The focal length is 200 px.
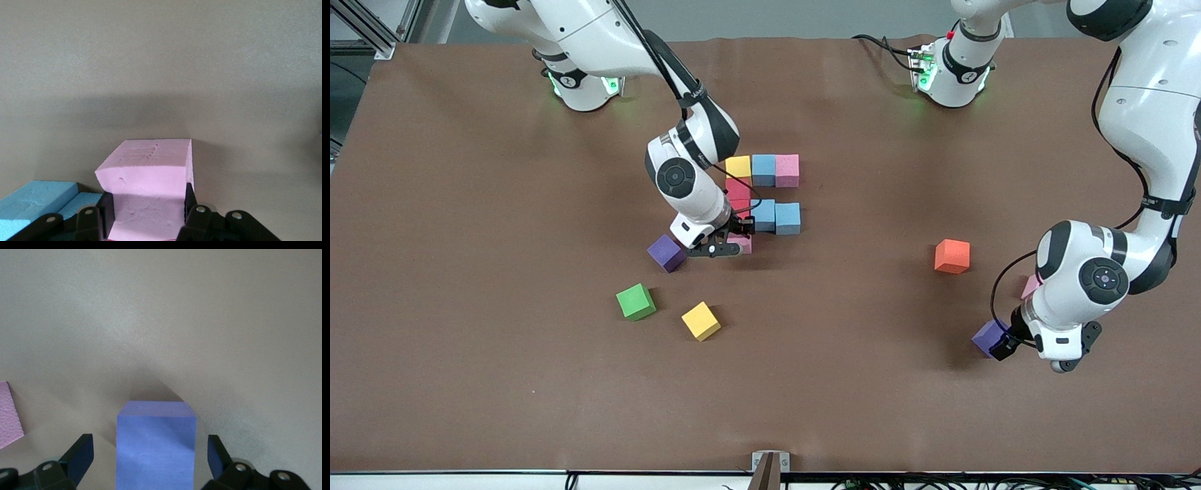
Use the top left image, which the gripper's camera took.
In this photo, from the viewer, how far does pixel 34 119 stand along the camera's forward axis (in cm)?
21.1

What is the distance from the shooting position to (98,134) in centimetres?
19.7

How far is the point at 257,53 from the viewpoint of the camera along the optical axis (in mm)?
152

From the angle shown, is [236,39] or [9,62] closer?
[236,39]

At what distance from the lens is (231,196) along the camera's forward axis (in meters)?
0.180

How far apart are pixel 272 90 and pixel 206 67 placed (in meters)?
0.056

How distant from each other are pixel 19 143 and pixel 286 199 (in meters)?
0.279

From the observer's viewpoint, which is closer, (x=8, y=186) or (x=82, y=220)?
(x=82, y=220)

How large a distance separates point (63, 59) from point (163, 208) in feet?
0.534

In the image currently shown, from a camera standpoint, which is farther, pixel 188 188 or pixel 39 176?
pixel 39 176

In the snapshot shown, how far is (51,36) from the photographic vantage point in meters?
0.187

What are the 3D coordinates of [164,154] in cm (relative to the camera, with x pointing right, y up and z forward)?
(0.2, -2.5, 14.2)

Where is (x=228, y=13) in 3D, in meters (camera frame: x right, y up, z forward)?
(0.052, 0.084, 0.151)

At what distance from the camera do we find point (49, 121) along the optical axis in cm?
20.7

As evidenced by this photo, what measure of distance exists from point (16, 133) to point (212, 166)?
0.706ft

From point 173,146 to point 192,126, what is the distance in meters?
0.029

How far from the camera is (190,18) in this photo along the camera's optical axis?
0.517ft

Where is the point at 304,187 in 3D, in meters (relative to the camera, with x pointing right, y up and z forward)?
(0.122, -0.058, 0.165)

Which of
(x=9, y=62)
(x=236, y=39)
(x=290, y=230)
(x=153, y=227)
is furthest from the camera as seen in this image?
(x=9, y=62)

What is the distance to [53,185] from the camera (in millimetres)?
212

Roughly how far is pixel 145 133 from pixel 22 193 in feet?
0.475

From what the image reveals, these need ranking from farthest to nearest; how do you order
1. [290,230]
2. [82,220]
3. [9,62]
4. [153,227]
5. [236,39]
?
[9,62], [290,230], [236,39], [153,227], [82,220]

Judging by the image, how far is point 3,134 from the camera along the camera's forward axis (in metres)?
0.224
